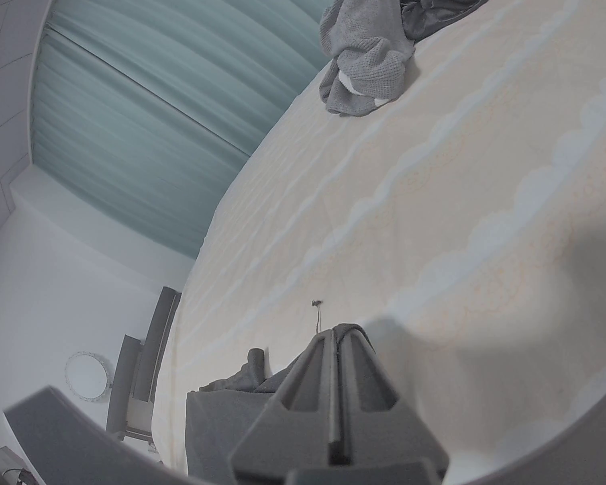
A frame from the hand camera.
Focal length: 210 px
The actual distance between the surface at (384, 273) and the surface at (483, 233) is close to 0.054 m.
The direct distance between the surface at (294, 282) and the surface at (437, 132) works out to 0.160 m.
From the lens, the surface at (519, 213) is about 0.058 m away.
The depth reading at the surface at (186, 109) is 1.193 m.
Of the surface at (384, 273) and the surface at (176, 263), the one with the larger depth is the surface at (176, 263).
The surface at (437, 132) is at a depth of 0.110 m.
